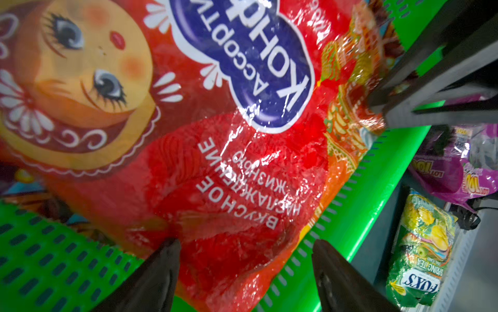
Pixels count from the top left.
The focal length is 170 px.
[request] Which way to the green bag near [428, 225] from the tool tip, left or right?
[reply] Right.
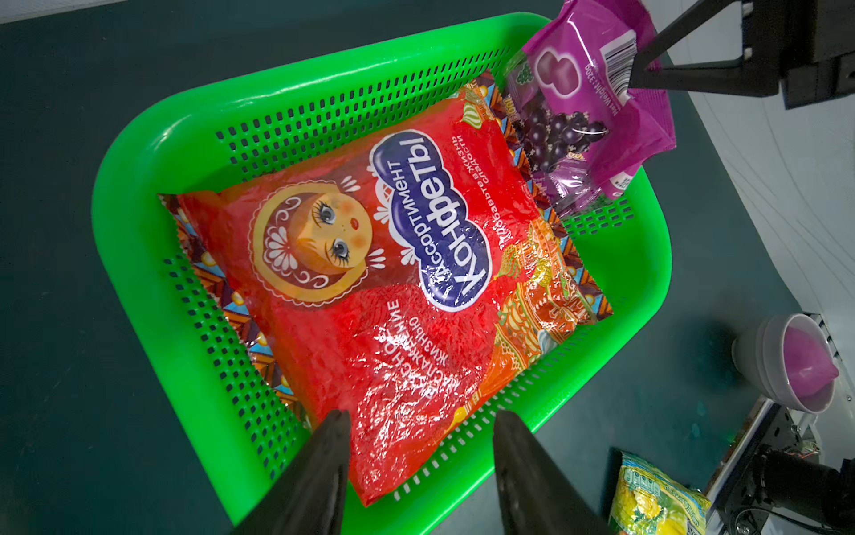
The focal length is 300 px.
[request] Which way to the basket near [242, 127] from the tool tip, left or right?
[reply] Left.
